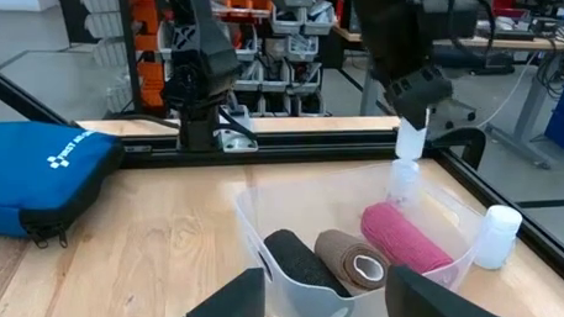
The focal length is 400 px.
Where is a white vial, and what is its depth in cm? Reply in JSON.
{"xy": [504, 218], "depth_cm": 38.8}
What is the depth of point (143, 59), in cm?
233.2
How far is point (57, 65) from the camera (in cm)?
349.8
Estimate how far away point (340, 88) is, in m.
3.413
